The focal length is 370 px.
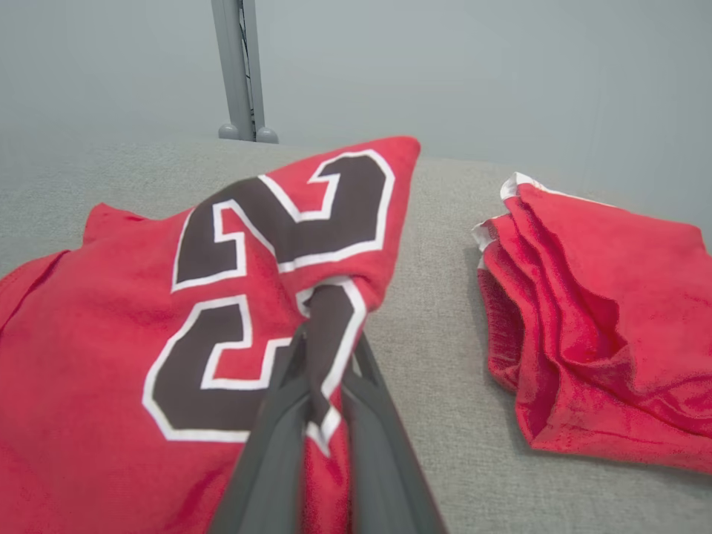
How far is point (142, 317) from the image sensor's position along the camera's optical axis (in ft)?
0.382

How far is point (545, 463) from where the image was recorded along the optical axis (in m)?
0.165

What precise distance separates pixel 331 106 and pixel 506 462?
0.617 metres

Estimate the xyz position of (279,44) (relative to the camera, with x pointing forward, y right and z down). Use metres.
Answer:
(0.590, -0.123, -0.351)

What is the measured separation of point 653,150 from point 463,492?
74.0 cm

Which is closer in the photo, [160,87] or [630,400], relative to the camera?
[630,400]

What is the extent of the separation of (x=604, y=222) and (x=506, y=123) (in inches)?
18.78

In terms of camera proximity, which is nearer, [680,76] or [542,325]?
[542,325]

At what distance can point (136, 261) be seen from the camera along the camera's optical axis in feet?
0.434

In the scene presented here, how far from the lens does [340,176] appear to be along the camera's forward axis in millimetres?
101

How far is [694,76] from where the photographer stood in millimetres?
583

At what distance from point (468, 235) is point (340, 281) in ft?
0.693

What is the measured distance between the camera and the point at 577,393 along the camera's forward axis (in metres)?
0.156

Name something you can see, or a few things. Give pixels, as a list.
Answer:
- garment (69,356)

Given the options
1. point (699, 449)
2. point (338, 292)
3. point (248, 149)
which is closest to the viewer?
point (338, 292)

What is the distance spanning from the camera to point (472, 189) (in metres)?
0.334

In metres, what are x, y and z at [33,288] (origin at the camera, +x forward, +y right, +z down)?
(0.149, -0.147, 0.009)

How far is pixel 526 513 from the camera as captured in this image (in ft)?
0.490
